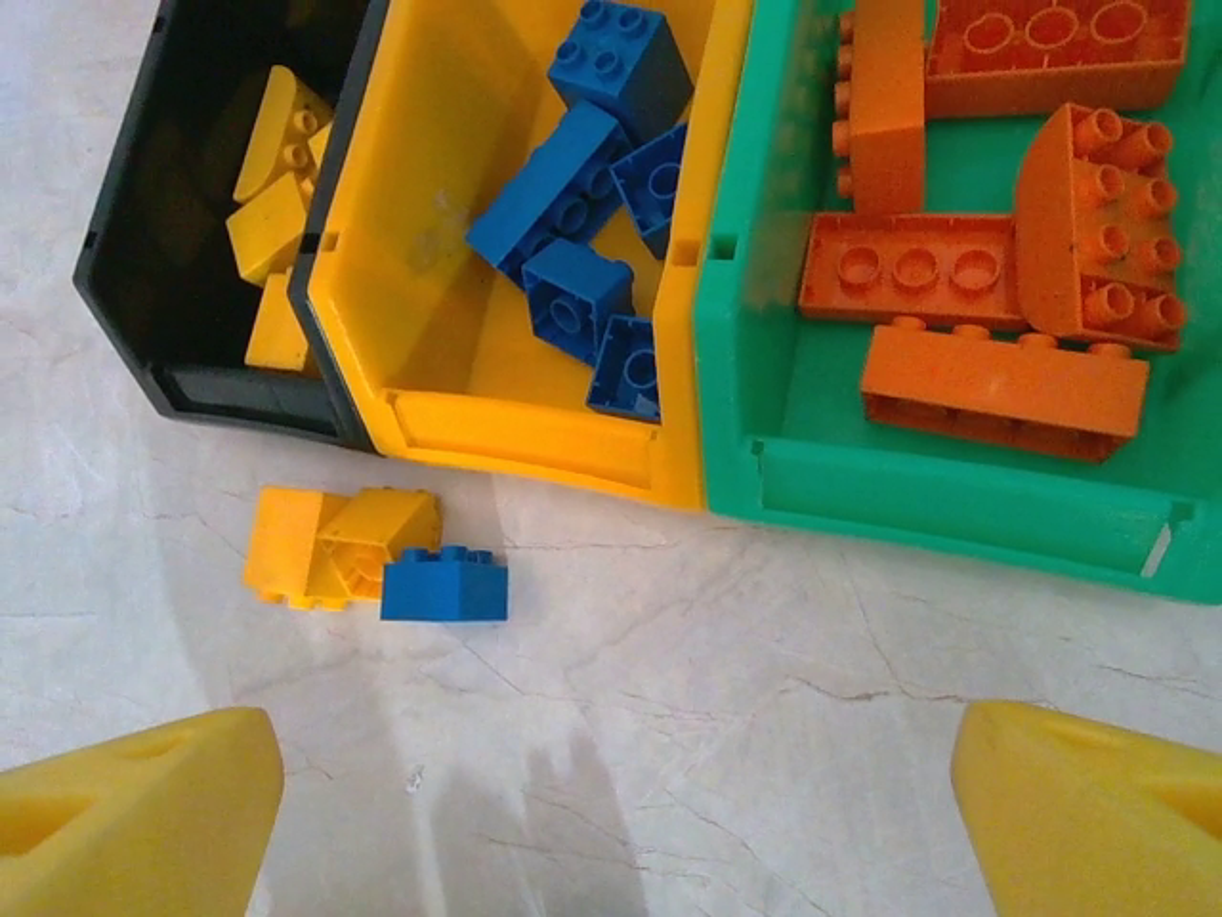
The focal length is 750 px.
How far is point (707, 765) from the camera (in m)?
0.23
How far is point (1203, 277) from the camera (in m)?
0.18
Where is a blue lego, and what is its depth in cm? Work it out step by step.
Position in the image: (562, 195)
Endpoints: (499, 270), (620, 127)
Apparent span = √((620 − 499)² + (270 − 127)²) = 187 px
Physical span ≈ 6.3 cm
Distance = focal length × physical span / apparent span = 750 × 6.3 / 187 = 25.3 cm
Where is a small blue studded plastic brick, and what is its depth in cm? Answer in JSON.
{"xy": [625, 373], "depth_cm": 23.9}
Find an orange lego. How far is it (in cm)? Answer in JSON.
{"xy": [1024, 392], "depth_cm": 18.4}
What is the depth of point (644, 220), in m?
0.26
